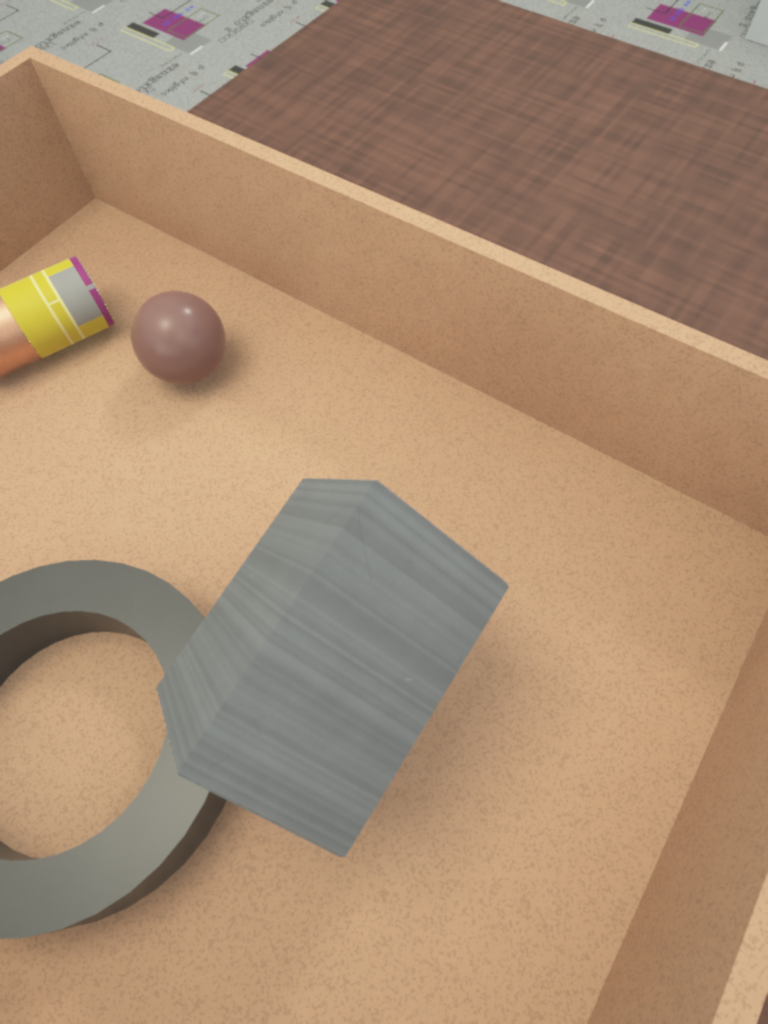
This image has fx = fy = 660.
The photo places the box at pixel [325, 659] at a depth of 0.156 meters.
Between the point at [149, 956] and the point at [686, 504], the one that lies farther from the camera is the point at [686, 504].
From the lens, the point at [616, 917] is about 0.200 meters away.
